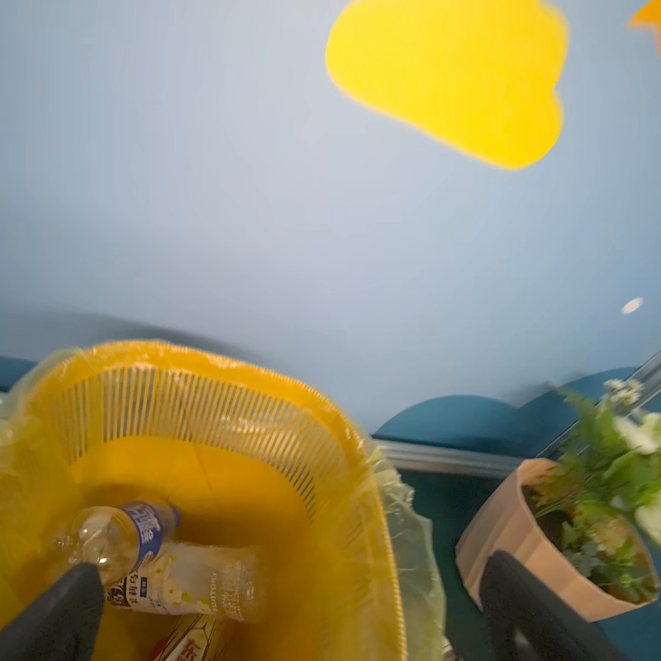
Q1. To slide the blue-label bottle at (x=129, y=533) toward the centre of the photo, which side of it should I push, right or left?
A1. Left

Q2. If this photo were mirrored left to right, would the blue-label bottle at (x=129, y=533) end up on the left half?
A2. No

